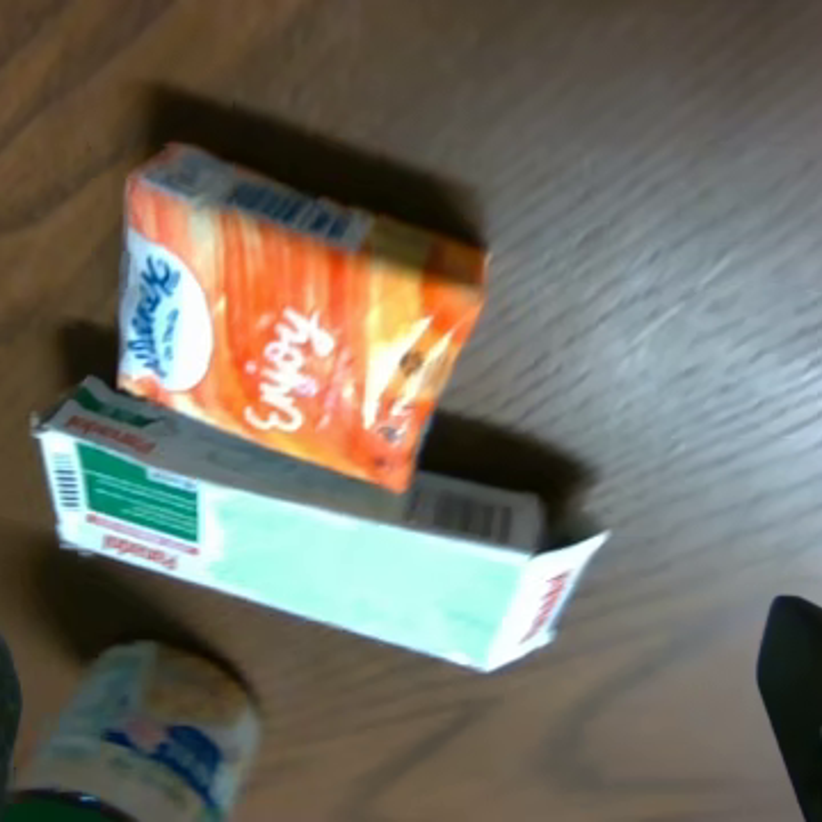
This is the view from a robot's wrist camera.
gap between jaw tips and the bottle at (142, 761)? Roughly 16.3 cm.
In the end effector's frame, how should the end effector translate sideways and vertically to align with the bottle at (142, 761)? 7.0 cm to the left, 11.9 cm down.
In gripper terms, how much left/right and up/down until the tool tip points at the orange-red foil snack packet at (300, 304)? 1.4 cm to the left, 2.9 cm up.
